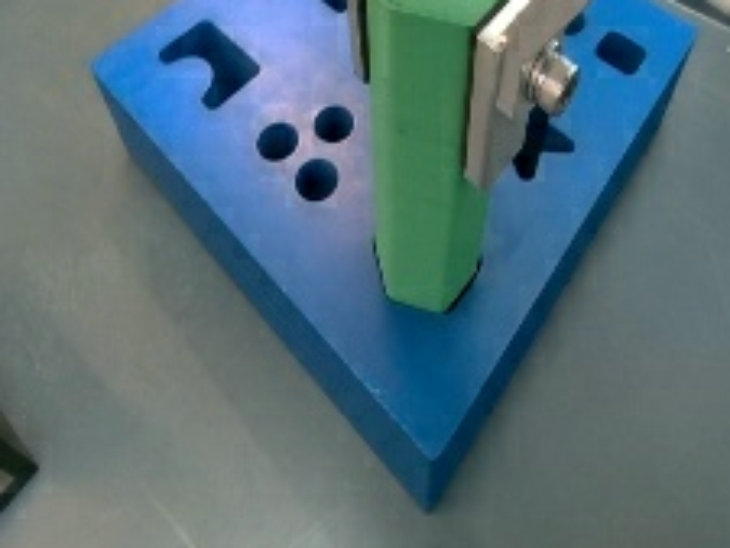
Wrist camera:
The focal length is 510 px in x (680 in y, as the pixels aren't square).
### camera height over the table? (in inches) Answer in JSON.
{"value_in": 8.5}

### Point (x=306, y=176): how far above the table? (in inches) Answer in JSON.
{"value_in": 1.8}

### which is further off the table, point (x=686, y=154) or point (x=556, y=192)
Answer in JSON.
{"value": "point (x=556, y=192)"}

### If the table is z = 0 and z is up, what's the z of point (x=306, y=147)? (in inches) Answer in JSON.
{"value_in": 2.0}

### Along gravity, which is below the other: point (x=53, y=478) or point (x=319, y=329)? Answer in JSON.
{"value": "point (x=53, y=478)"}

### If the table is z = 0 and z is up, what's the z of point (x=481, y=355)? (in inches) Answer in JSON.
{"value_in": 1.9}

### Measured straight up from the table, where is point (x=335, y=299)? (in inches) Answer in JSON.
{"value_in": 1.9}

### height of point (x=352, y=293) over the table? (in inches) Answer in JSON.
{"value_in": 1.9}

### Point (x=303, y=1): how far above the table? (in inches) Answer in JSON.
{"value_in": 2.0}

